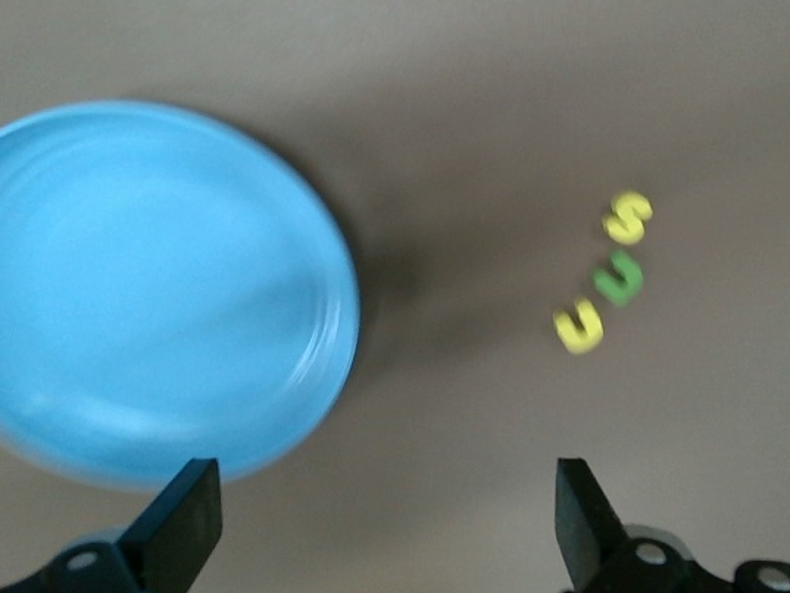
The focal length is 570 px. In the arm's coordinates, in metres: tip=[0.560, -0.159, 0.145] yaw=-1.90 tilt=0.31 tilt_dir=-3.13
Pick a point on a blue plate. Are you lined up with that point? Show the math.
Blue plate: pixel (153, 289)
Going straight down, the gripper lands at: (374, 271)
Offset right in the image ≈ -0.110 m
Offset up in the image ≈ 0.000 m
Image right, in the arm's axes = (cos(yaw), sin(yaw)) = (cos(-1.90), sin(-1.90)) = (-0.323, -0.946)
Image up, in the arm's axes = (-sin(yaw), cos(yaw)) = (0.946, -0.323)
Move = offset right × image right + offset up × image up = -0.110 × (-0.323, -0.946) + 0.000 × (0.946, -0.323) = (0.036, 0.104) m
New position = tip + move = (0.560, -0.159) + (0.036, 0.104) = (0.596, -0.055) m
Length of the move = √(0.036² + 0.104²) = 0.110 m
Lined up (within 0.02 m)? 0.110 ≥ 0.02, so no
